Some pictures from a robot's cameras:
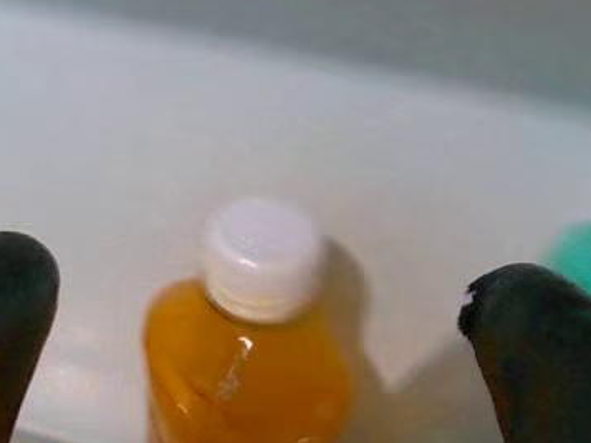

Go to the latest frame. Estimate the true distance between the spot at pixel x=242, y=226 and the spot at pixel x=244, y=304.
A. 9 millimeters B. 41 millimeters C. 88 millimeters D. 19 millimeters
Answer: D
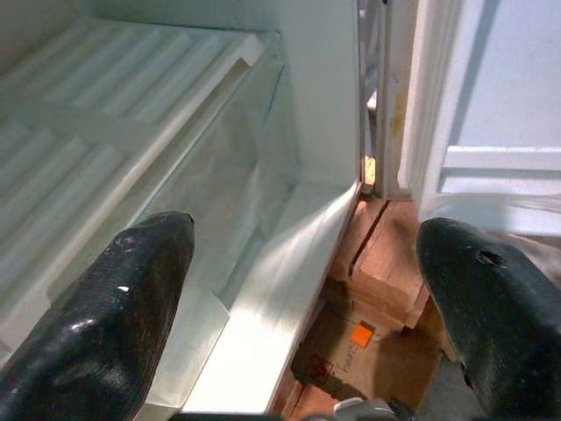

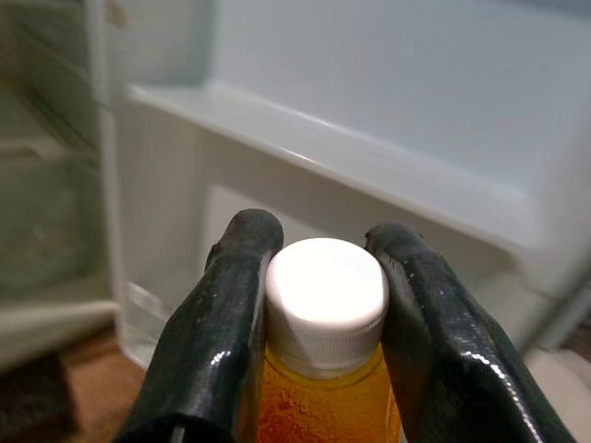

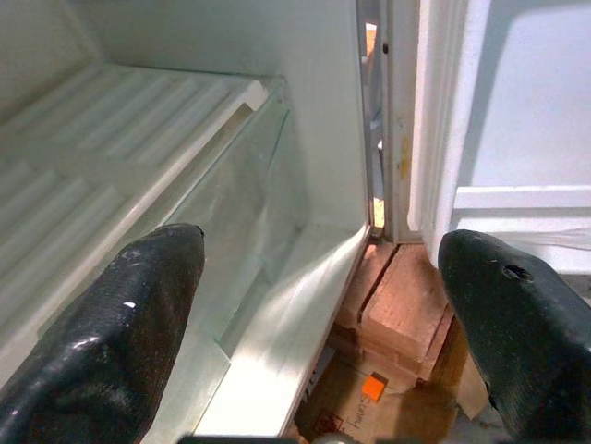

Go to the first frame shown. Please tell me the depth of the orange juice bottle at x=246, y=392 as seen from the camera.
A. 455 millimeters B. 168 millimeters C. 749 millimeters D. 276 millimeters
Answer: B
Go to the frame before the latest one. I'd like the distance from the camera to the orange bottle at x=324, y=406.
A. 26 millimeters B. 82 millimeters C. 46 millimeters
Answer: B
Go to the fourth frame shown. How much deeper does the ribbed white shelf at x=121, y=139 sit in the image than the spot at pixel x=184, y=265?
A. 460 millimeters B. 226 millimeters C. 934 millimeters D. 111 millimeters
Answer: B
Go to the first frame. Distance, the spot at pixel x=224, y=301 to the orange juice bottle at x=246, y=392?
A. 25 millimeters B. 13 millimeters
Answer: A
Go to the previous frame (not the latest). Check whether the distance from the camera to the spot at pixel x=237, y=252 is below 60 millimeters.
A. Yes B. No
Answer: B
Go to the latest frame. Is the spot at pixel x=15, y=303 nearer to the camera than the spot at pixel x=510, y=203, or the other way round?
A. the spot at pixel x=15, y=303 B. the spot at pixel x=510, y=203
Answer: A
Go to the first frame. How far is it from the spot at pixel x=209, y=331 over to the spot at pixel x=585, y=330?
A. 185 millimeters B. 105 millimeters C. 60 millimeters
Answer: B
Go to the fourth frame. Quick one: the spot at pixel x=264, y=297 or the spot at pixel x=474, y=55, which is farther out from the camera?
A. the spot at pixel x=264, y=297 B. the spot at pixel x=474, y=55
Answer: A
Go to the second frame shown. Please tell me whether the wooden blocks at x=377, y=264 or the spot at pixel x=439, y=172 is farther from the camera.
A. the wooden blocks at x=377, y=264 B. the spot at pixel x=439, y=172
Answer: A
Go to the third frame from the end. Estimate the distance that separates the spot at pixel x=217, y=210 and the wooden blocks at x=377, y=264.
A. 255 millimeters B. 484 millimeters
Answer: A
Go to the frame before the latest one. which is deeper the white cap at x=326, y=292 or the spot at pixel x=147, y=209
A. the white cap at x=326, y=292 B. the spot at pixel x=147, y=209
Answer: B
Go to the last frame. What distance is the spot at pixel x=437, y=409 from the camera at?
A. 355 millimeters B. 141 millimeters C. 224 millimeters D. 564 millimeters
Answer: D
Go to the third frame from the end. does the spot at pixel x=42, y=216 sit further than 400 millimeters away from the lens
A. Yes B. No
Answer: B
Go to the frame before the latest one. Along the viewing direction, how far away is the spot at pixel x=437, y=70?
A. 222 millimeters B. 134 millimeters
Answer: A
